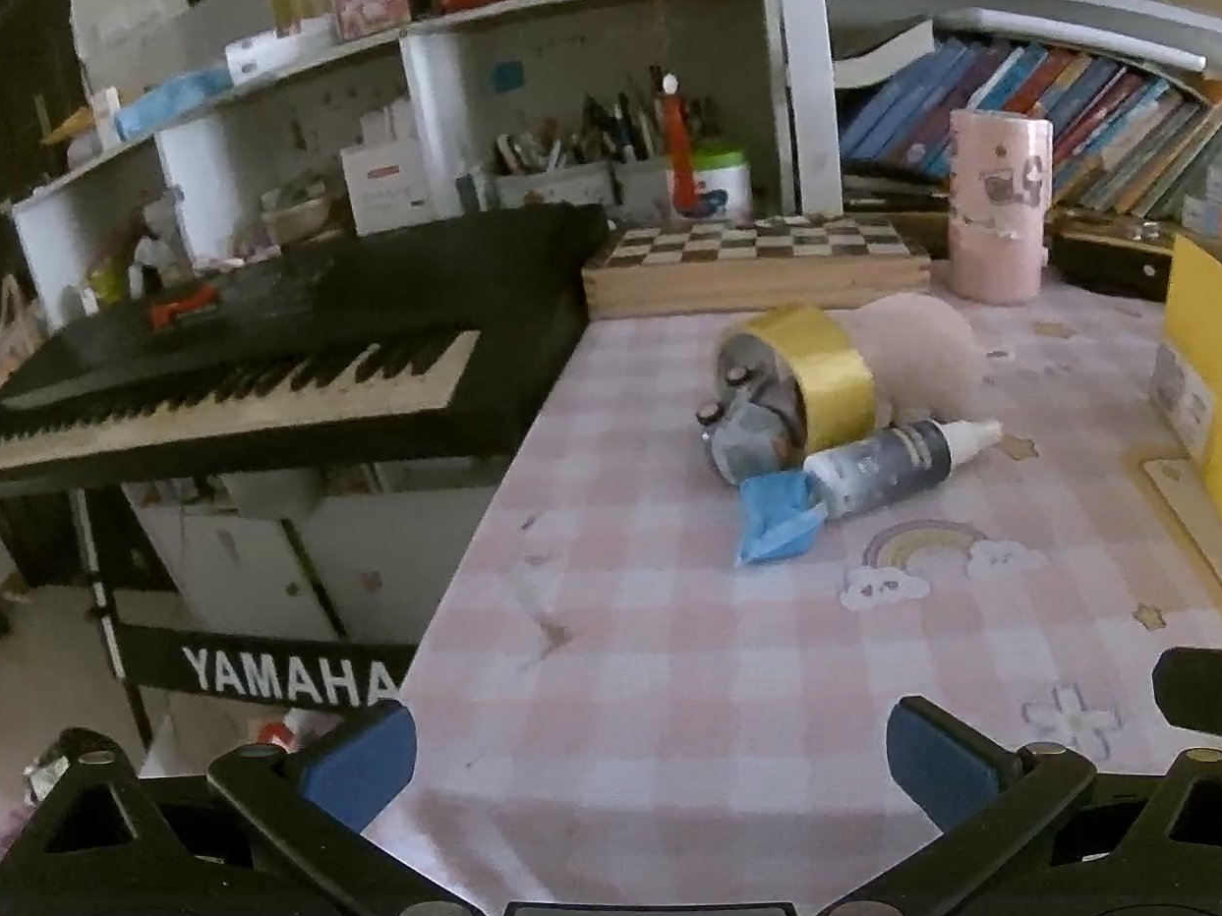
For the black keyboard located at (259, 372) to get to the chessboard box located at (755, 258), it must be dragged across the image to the right.
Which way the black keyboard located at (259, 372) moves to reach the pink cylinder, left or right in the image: right.
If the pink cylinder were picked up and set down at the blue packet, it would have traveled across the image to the left.
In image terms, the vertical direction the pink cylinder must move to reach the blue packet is down.
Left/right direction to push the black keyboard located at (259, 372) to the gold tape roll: right.
